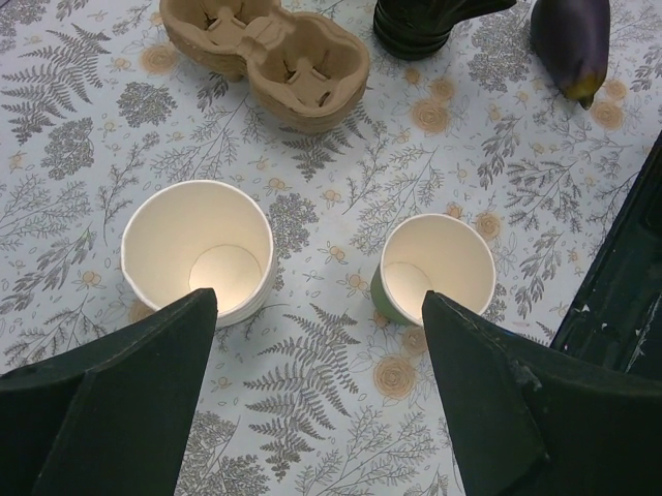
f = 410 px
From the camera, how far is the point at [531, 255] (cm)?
Approximately 42.7 centimeters.
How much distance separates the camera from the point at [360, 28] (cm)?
Estimated at 48.9 centimeters.
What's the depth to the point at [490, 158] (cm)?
I'd estimate 45.4 centimeters.
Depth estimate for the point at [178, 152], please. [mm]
It's roughly 428 millimeters from the lens.
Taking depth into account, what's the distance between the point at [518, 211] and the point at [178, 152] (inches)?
Straight line: 14.6 inches.
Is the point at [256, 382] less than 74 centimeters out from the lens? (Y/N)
Y
